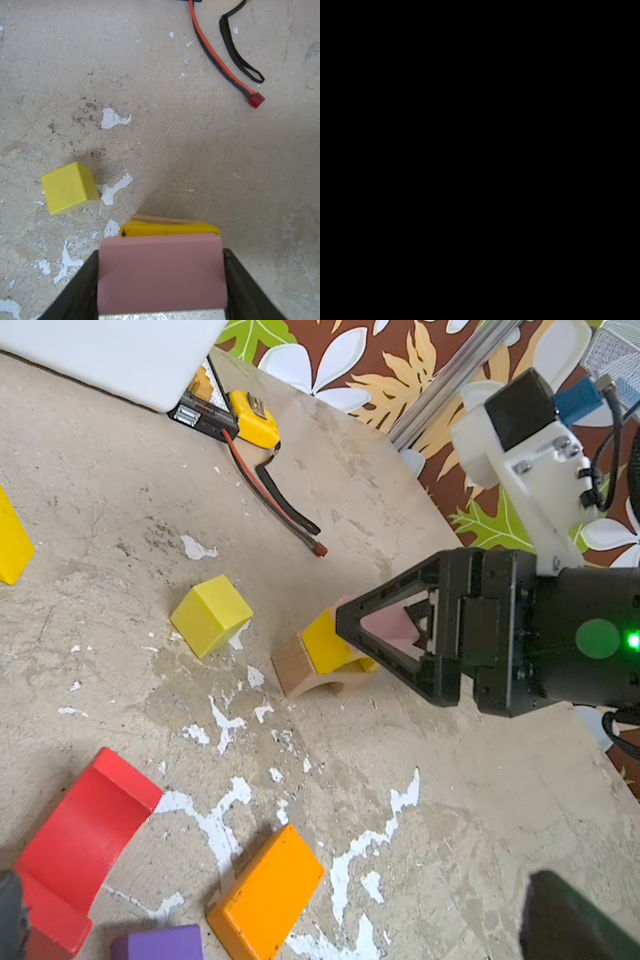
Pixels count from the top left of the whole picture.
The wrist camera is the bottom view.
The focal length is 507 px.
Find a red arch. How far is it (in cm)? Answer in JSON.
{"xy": [85, 850], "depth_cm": 19.0}
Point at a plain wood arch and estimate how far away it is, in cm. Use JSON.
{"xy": [298, 667], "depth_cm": 31.7}
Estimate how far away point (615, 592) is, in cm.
20.4
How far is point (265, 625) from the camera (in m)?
0.358
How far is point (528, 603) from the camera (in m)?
0.221
